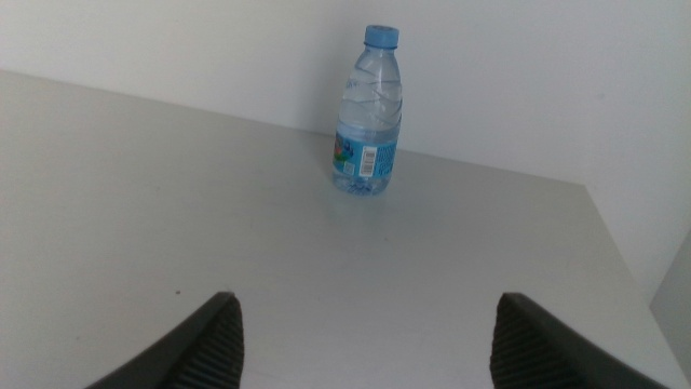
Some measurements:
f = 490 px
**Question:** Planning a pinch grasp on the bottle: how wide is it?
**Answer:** About 0.063 m.

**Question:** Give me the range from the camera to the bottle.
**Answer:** About 0.486 m.

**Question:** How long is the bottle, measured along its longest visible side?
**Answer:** About 0.168 m.

